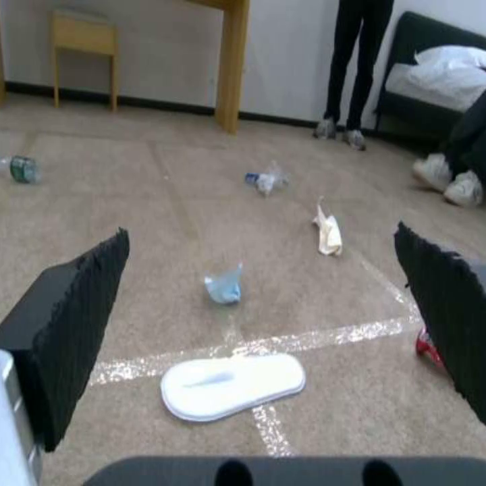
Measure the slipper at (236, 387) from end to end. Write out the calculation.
Physical size ≈ 26.7 cm
Opposite edges: (162, 394), (304, 382)
Size in pixels = √((304 - 162)² + (394 - 382)²) = 143 px
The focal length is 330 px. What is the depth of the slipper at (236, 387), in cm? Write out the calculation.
Distance = focal length × physical size / size in pixels = 330 × 26.7 / 143 = 61.6 cm
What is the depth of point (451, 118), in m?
2.44
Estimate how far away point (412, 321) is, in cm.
85.8
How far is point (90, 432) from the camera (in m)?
0.49
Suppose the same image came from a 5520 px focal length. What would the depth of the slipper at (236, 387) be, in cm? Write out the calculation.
Distance = focal length × physical size / size in pixels = 5520 × 26.7 / 143 = 1030.7 cm
